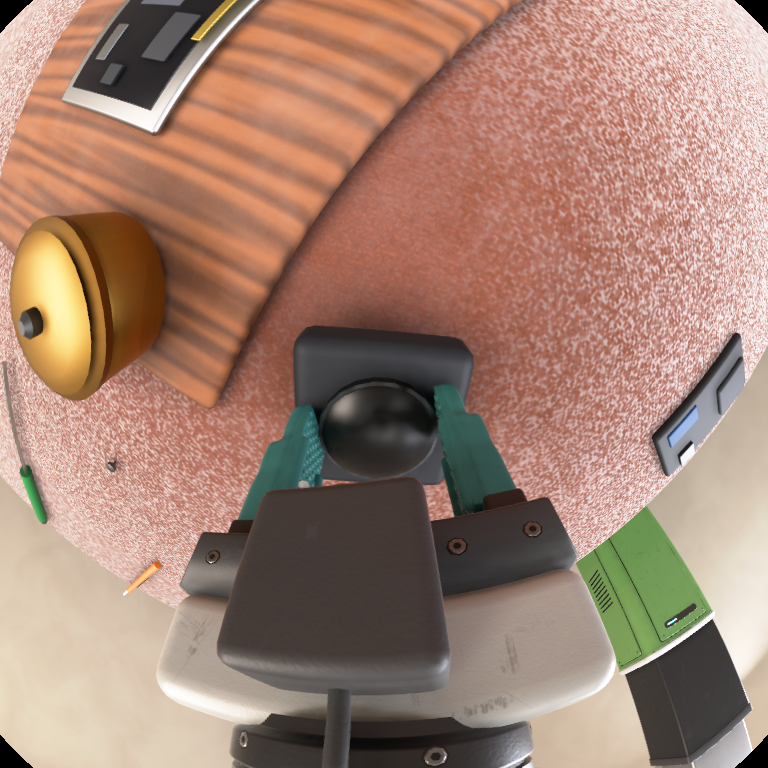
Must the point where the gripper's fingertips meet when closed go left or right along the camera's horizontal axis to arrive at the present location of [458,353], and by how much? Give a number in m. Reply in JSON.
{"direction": "right", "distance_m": 0.039}

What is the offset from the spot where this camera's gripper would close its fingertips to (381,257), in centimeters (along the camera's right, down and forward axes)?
(0.2, -9.0, 1.2)

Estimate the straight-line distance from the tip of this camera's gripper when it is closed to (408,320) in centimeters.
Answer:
6.6

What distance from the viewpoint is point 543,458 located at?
0.243 m

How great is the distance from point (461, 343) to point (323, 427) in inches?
3.17

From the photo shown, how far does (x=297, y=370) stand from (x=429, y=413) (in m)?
0.066

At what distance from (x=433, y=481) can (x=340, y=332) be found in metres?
0.101

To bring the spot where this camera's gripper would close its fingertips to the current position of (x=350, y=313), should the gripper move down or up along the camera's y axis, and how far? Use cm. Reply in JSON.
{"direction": "up", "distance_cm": 6.0}

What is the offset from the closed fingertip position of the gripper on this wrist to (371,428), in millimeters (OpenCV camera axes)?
(-2, 3, -14)

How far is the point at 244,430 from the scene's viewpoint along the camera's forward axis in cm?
22.2

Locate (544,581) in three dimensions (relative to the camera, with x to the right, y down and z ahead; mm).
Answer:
(32, 39, 48)

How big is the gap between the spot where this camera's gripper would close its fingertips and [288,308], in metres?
0.087

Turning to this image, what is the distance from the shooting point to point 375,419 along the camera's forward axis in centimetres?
14.1

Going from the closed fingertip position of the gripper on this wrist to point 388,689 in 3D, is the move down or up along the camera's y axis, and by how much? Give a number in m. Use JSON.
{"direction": "down", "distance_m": 0.025}

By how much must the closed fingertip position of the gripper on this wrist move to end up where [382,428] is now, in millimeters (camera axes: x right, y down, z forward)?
(3, 3, -14)

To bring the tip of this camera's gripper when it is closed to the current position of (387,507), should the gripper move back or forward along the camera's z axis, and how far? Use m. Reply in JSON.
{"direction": "back", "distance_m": 0.109}

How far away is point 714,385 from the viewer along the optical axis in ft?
0.663

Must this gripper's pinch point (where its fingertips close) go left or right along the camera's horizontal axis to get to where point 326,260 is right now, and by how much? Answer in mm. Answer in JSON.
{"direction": "left", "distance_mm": 29}

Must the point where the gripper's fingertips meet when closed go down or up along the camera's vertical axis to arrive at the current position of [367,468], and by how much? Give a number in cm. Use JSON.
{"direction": "down", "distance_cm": 2.5}

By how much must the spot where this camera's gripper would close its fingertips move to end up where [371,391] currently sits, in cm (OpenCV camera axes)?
(-0.2, -1.4, -1.7)
